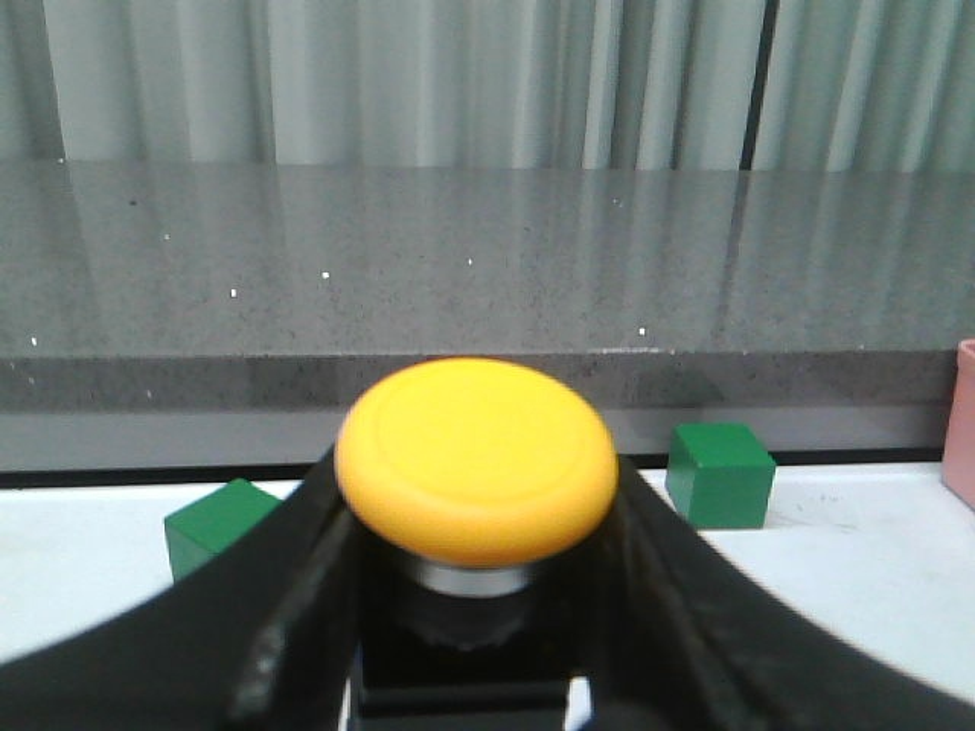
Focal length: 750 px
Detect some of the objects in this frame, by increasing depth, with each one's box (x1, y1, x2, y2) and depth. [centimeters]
green block: [165, 478, 280, 580], 37.9 cm
green block: [666, 423, 775, 528], 44.9 cm

